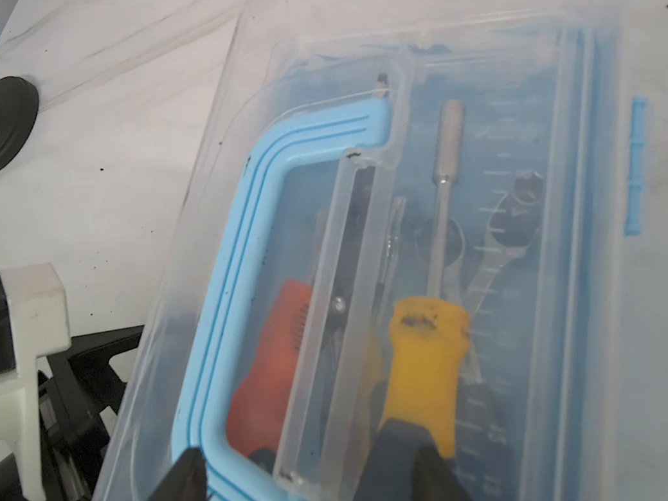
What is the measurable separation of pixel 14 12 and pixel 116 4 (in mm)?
214

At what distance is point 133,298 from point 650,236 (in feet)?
1.060

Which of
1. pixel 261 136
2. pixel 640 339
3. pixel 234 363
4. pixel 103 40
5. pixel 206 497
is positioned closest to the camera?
pixel 206 497

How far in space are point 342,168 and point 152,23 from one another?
0.383m

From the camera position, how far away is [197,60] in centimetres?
37.2

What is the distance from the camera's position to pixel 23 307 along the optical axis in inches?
6.38

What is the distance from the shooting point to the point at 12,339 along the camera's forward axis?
163mm

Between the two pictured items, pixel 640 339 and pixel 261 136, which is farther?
pixel 640 339

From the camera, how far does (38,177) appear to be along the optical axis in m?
0.410

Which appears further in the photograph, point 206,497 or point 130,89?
point 130,89

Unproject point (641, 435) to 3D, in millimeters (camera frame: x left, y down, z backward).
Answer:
(-130, 73, -197)

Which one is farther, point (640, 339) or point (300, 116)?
point (640, 339)

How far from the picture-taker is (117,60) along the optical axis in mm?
417

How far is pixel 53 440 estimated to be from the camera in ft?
0.652

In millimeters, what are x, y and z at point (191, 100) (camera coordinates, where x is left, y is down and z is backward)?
(124, -123, -360)

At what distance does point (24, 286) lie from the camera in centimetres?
16.7

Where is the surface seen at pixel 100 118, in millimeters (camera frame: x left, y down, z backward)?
(229, -122, -401)

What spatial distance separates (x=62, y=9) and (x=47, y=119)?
15.6 centimetres

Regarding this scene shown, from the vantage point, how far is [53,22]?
489 millimetres

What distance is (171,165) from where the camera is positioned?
347 mm

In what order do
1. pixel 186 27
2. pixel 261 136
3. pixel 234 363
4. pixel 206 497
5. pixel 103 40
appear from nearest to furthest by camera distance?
pixel 206 497 < pixel 234 363 < pixel 261 136 < pixel 186 27 < pixel 103 40

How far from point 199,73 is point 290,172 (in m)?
0.271

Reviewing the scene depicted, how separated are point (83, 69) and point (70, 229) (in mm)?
178
